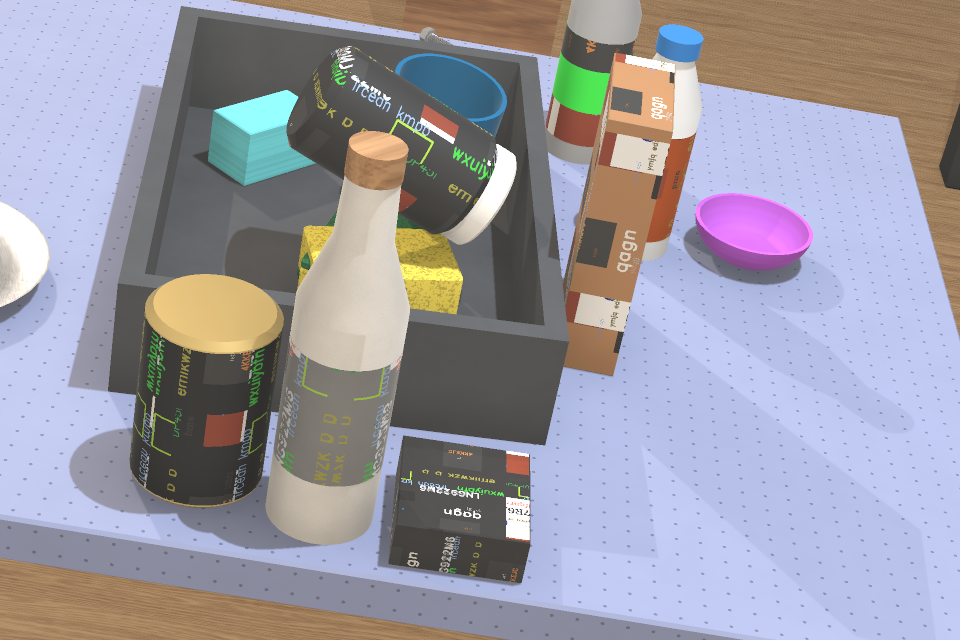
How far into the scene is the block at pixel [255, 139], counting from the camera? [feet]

4.7 ft from the camera.

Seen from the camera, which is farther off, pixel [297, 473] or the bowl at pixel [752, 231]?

The bowl at pixel [752, 231] is further away.

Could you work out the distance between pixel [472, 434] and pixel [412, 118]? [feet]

Around 0.6 ft, point to point.

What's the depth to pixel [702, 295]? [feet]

Estimated at 4.7 ft.

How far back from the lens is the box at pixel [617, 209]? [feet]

Estimated at 4.2 ft.

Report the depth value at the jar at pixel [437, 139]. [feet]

Approximately 4.2 ft.

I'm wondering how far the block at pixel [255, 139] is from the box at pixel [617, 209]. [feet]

Straight line: 1.0 ft.

